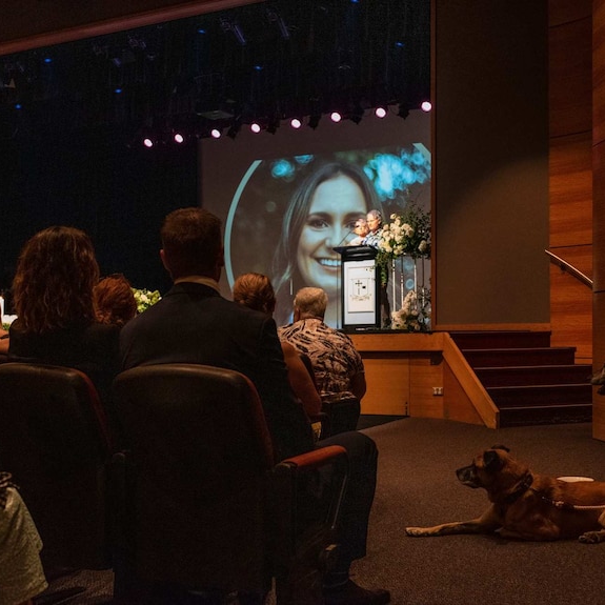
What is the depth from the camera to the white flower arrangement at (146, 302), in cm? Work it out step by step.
Edge pixels: (133, 296), (161, 296)
Physical size across the view ≈ 20.3 cm
Size in the image = 161 − 133 = 28 px
Focal length ≈ 800 px
Distance from the camera = focal length × physical size ÷ size in the image = 800 × 20.3 ÷ 28 = 580.0 cm
